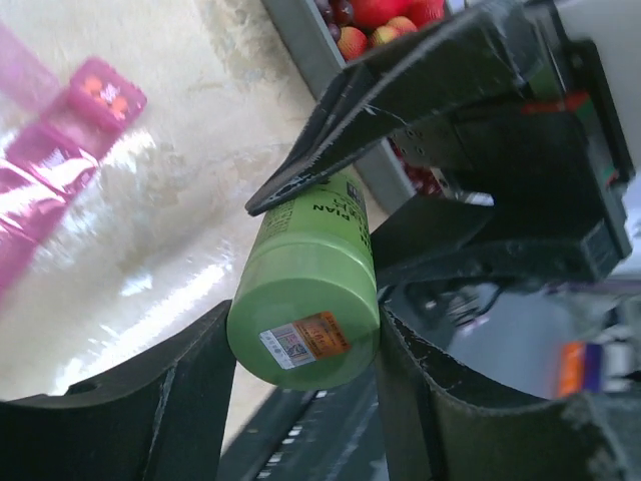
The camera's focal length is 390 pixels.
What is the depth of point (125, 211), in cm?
26.3
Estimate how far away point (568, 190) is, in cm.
12.8
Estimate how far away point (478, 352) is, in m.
0.55
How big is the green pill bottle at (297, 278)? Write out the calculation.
Actual size: about 7.1 cm
Edge pixels: (290, 200), (309, 389)
Apparent size = sqrt((309 - 290)^2 + (389 - 200)^2) = 190 px
